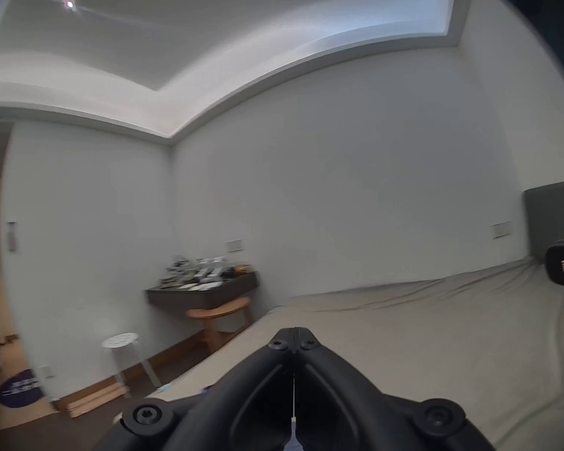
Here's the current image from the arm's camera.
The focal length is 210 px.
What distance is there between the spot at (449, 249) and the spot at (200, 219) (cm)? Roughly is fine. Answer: Approx. 220 centimetres.
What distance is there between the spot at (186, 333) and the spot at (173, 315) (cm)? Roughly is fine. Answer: Approx. 26 centimetres.
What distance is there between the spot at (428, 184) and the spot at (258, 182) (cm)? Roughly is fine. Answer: Approx. 132 centimetres.
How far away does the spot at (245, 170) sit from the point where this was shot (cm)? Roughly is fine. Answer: Approx. 180 centimetres.
